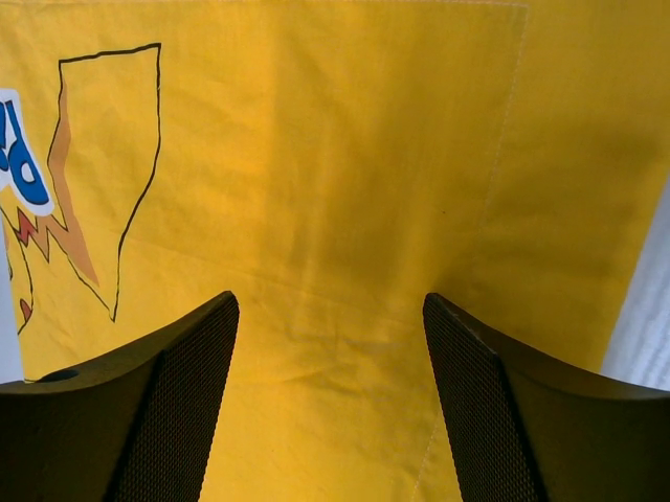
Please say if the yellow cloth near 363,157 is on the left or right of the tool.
right
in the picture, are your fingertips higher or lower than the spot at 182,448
higher
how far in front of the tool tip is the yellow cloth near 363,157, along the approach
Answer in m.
0.033 m
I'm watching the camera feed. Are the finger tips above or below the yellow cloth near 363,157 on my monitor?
below
